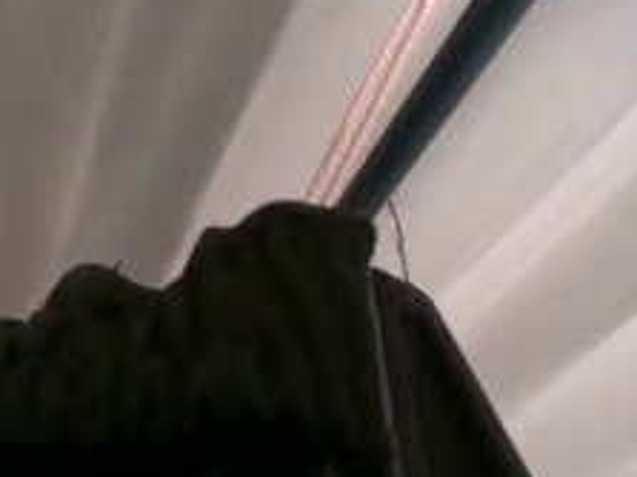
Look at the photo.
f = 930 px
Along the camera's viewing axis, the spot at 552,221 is 30.0 in out.
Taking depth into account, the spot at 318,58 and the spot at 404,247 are 9.7 in apart.
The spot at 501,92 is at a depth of 26.3 in.
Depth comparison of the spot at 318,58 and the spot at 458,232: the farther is the spot at 458,232.
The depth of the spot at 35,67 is 27.0 in.
